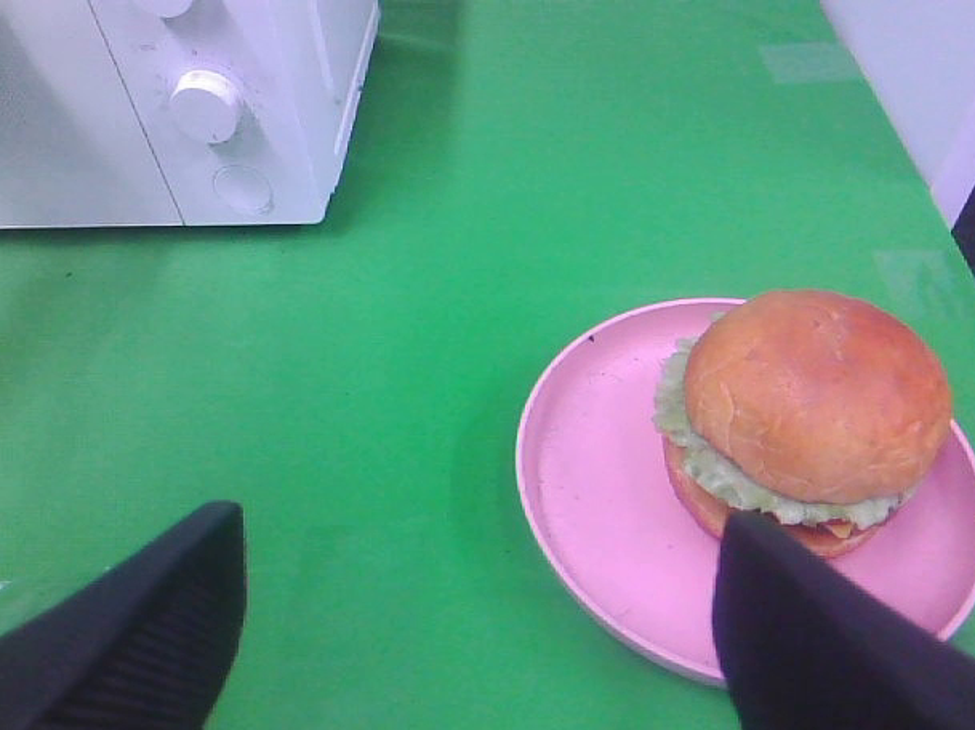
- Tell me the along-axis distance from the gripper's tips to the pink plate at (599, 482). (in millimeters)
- 236 millimeters
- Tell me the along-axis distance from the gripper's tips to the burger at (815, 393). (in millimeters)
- 168 millimeters
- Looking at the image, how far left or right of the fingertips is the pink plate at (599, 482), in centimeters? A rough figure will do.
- right 6 centimeters
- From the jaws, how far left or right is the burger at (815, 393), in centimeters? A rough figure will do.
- right 12 centimeters
